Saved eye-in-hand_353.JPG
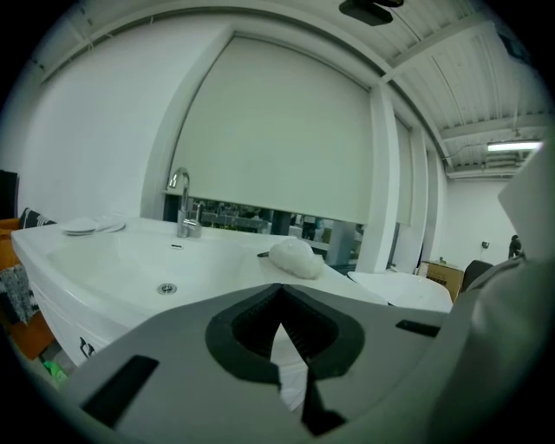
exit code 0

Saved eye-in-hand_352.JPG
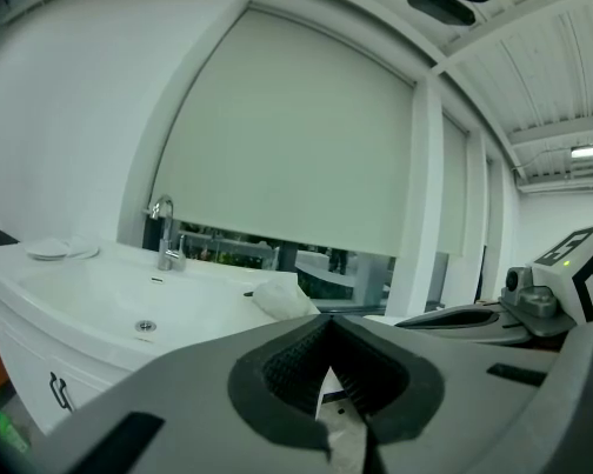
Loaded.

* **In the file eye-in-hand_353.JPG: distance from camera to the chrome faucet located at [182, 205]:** 17 inches.
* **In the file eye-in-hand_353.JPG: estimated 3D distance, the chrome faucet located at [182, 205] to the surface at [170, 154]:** 17 inches.
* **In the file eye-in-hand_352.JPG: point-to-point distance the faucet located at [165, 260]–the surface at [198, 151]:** 21 inches.
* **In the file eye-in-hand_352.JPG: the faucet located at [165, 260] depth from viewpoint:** 23 inches.
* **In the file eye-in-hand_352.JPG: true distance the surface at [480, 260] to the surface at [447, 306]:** 24 inches.
